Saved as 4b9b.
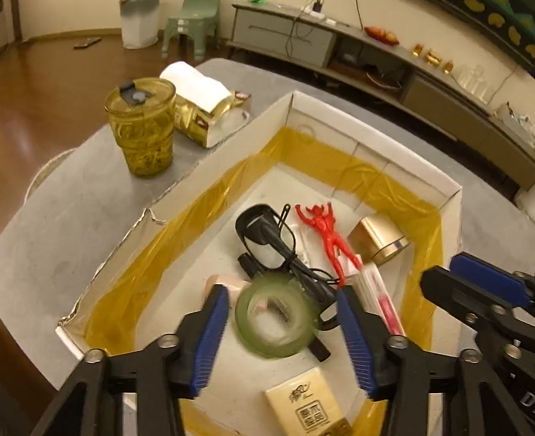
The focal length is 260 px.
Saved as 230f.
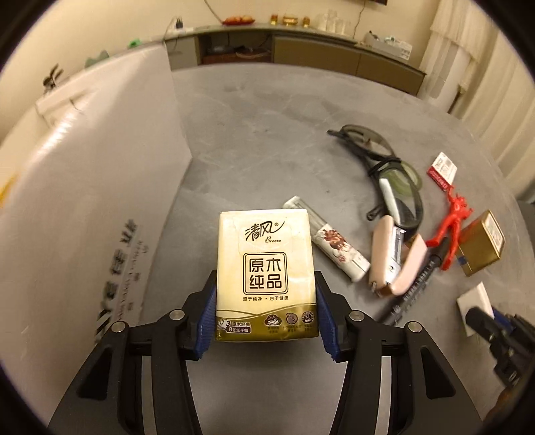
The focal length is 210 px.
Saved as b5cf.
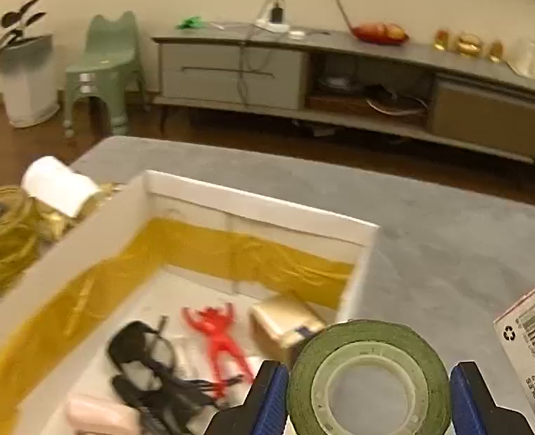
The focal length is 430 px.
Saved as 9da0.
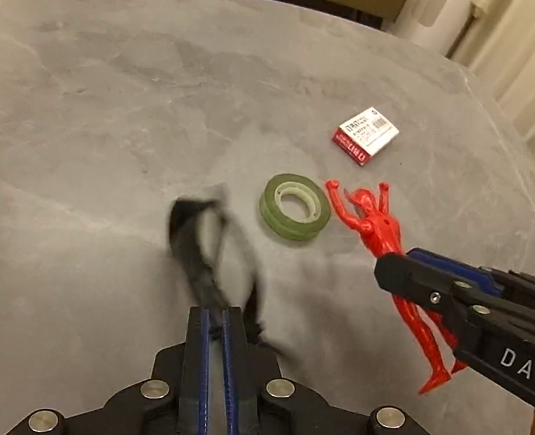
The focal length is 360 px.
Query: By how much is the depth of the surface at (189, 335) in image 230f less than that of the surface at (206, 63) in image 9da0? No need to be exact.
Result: 250 mm
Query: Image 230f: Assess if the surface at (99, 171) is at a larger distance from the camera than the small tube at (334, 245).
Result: No
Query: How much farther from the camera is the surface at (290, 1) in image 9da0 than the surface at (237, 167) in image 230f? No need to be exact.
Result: 1222 mm
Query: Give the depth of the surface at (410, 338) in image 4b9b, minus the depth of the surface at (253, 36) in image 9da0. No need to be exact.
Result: -184 mm
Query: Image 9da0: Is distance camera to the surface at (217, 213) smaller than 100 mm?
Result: No
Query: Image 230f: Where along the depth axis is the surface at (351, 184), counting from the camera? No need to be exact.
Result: 187 mm
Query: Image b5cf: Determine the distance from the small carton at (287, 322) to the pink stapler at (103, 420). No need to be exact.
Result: 169 mm
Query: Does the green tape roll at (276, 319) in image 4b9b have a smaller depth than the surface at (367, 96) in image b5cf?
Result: Yes
